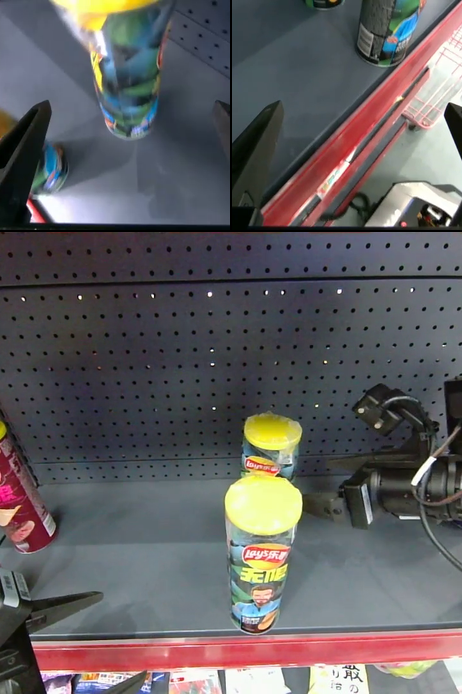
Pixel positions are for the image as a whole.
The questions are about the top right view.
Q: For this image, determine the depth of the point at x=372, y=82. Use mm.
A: About 262 mm from the camera.
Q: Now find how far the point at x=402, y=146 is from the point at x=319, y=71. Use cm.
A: Straight line: 110.2 cm.
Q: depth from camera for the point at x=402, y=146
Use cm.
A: Approximately 126.9 cm.
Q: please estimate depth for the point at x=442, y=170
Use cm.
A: Somewhere near 123.5 cm.
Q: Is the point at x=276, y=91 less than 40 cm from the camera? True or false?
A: True
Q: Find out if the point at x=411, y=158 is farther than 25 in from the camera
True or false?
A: True
